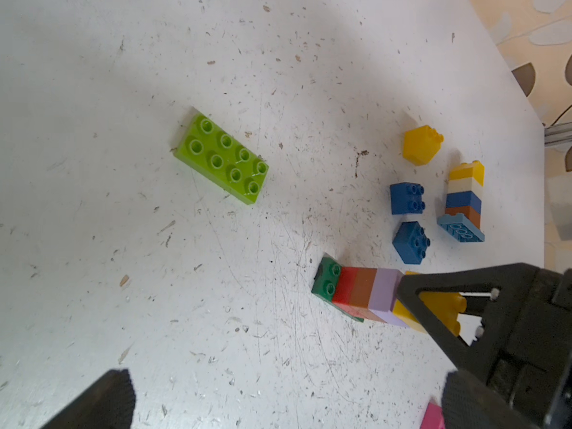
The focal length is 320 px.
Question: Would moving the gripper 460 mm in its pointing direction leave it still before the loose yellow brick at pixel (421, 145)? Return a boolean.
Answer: False

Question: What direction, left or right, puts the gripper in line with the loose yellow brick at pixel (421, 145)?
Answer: My answer: right.

